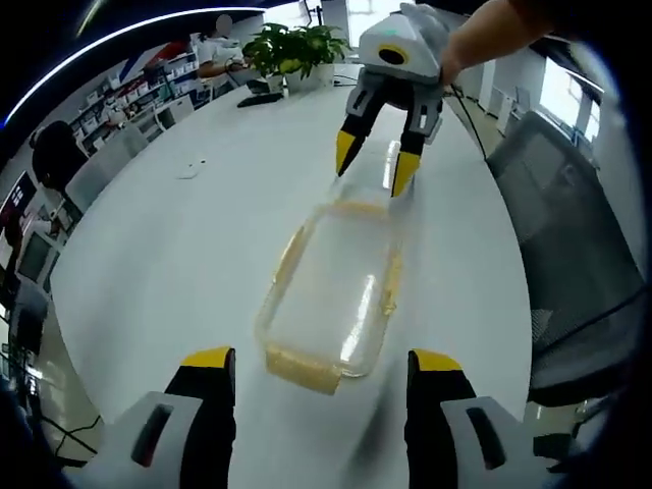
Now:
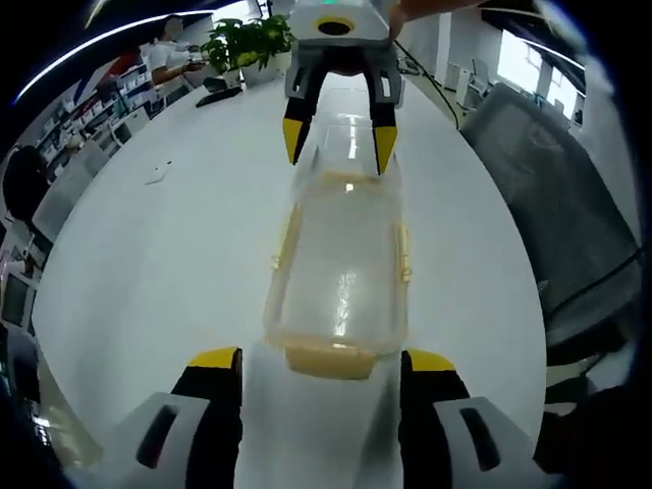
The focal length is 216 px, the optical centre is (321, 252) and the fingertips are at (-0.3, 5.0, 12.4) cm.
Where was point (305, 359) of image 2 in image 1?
[281, 366]
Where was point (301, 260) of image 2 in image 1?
[299, 278]
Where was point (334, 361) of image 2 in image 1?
[307, 372]
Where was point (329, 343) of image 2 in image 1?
[306, 356]
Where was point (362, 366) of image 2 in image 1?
[331, 381]
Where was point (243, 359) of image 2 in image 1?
[236, 359]
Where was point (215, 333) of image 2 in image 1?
[214, 333]
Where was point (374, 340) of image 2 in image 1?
[348, 361]
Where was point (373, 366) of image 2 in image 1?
[338, 385]
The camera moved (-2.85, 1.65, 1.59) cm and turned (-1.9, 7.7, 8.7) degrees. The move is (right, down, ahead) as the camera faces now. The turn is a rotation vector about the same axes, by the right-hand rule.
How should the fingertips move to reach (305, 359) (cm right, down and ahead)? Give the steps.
Same point in image 1: (281, 366)
Lens distortion: significant, but it mostly cancels in the depth
Without the rotation = (281, 366) rotated by (1.9, -7.7, -8.7) degrees = (269, 367)
Shift in x = 269 − 305 = -36 px
Pixels from centre = 269 − 321 = -52 px
Depth = (focal length × move right − pixels from centre × move ahead) ÷ shift = (216 × (-2.85) − (-52) × 1.59) ÷ (-36) = (-615.6 − (-82.68)) ÷ (-36) = -532.92 ÷ (-36) = 14.8 cm
Right of the camera ≈ -1.3 cm
Down from the camera ≈ 8.0 cm
Offset = (right, down, depth) − fingertips = (-1.3, 8.0, 14.8) − (-0.3, 5.0, 12.4) = (-1.0, 3.0, 2.4) cm
Is that point where the fingertips would close? no
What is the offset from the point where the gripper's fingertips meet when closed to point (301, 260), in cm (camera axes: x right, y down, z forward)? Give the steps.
Same point in image 1: (299, 278)
Lens distortion: small
Without the rotation = (299, 278) rotated by (1.9, -7.7, -8.7) degrees = (273, 277)
Shift in x = 273 − 301 = -28 px
Pixels from centre = 273 − 321 = -48 px
Depth = (focal length × move right − pixels from centre × move ahead) ÷ shift = (216 × (-2.85) − (-48) × 1.59) ÷ (-28) = (-615.6 − (-76.32)) ÷ (-28) = -539.28 ÷ (-28) = 19.3 cm
Right of the camera = (x − centre x) × depth ÷ focal length = (301 − 321) × 19.3 ÷ 216 = -1.8 cm
Down from the camera = (y − centre y) × depth ÷ focal length = (260 − 252) × 19.3 ÷ 216 = 0.7 cm
Offset = (right, down, depth) − fingertips = (-1.8, 0.7, 19.3) − (-0.3, 5.0, 12.4) = (-1.5, -4.3, 6.9) cm
Is that point where the fingertips would close? no
